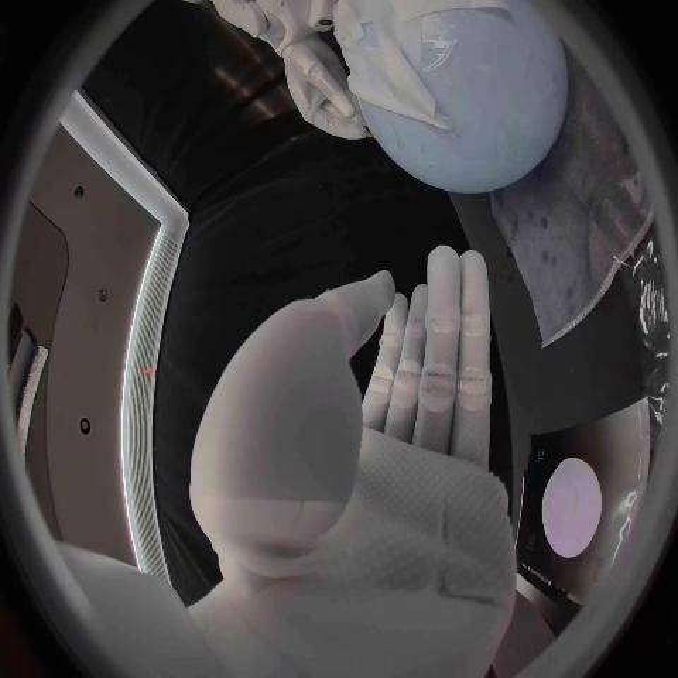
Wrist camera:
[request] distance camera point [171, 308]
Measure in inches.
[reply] 41 in.
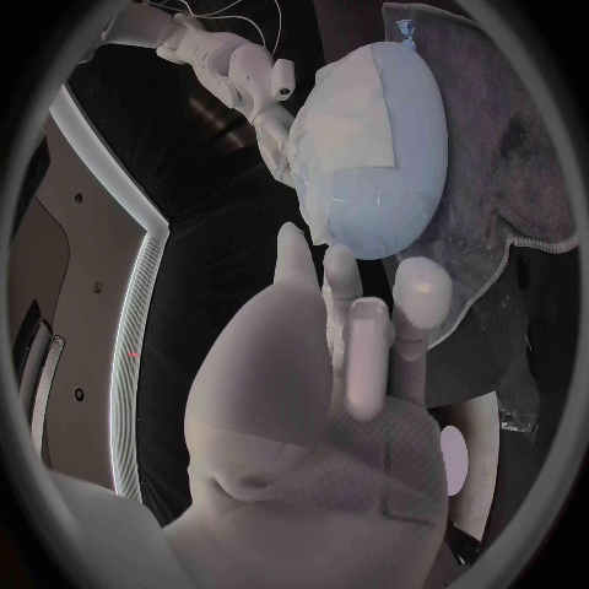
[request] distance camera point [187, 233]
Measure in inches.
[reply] 47 in.
